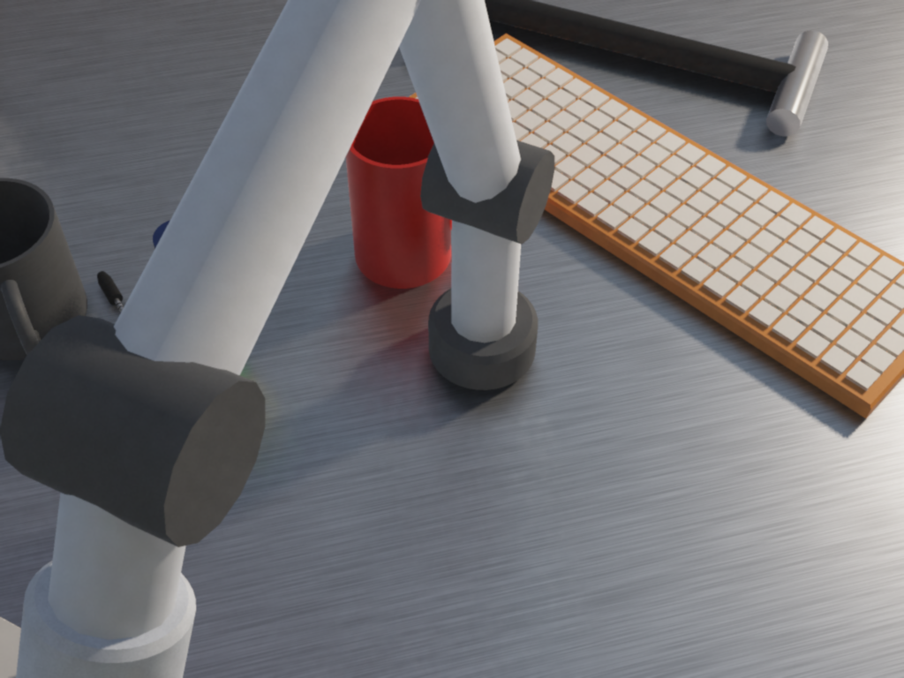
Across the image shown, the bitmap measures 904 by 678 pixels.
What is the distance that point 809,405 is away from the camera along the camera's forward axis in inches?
29.76

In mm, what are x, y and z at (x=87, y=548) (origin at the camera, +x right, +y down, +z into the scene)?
(-114, 66, 362)

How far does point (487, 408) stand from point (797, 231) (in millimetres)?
272

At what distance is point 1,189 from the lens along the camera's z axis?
766 millimetres

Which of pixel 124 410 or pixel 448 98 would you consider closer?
pixel 124 410

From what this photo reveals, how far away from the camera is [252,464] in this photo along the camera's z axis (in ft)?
1.250

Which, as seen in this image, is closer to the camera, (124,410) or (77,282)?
(124,410)

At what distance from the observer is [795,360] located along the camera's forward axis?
0.764 meters

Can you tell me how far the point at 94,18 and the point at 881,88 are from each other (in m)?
0.681

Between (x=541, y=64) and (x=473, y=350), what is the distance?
0.322 m

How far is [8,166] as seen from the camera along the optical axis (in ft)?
2.946

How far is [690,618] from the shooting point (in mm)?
661

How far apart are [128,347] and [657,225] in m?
0.554

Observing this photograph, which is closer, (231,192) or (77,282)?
(231,192)

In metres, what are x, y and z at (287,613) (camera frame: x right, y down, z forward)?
(-0.095, 0.158, 0.662)

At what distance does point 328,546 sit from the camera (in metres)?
0.690

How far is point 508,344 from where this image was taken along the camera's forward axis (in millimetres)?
743
